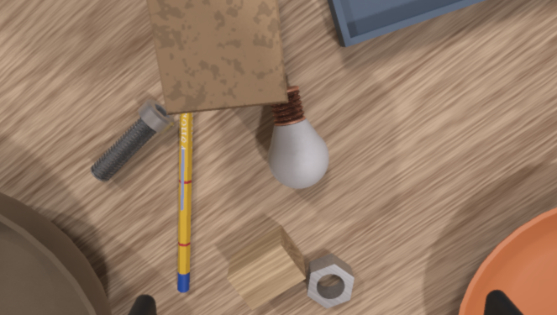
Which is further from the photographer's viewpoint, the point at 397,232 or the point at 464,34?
the point at 397,232

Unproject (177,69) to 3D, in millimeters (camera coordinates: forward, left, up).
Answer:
(138, 32, 28)

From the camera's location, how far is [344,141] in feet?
0.80

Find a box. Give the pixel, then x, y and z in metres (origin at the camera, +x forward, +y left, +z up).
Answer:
(216,34), at (0.136, 0.019, 0.038)

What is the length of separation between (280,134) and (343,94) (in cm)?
4.5

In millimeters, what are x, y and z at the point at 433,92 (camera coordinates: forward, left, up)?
(237, -85, 35)

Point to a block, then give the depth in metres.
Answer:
(266, 267), 0.236 metres

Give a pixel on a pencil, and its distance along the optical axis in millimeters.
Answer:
(185, 201), 247 millimeters

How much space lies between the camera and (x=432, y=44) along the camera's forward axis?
23.1cm

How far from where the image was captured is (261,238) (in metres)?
0.26

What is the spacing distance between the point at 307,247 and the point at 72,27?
0.579 feet

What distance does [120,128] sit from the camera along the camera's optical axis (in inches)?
9.57

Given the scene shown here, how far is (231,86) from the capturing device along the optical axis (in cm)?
14.0

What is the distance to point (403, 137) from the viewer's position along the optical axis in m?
0.24

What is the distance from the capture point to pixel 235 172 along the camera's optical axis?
0.25m

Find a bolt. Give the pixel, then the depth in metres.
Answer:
[133,139], 0.231 metres

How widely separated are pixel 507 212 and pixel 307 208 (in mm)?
118

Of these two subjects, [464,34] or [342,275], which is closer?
[464,34]

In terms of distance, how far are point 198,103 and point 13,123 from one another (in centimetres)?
15.7

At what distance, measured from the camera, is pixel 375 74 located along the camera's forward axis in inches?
9.25

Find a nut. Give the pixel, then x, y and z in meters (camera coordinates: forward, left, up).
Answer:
(333, 291), at (0.263, -0.034, -0.081)

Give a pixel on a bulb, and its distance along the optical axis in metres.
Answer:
[296,145], 0.215 metres
